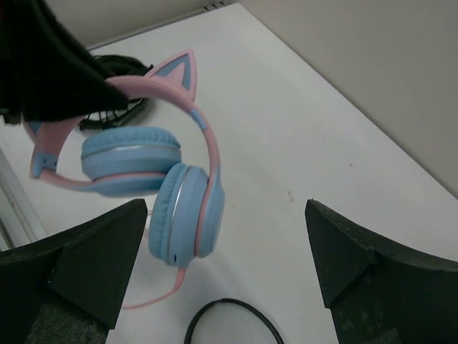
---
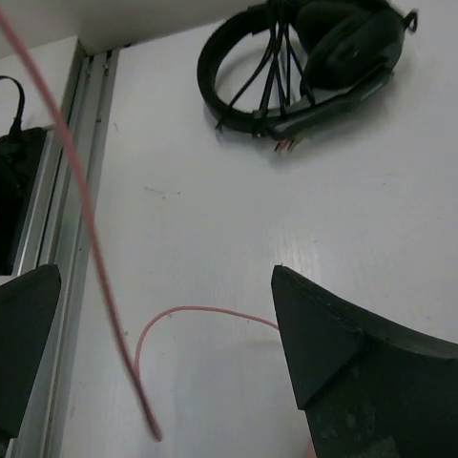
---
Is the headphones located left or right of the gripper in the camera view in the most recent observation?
right

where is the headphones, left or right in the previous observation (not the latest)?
left

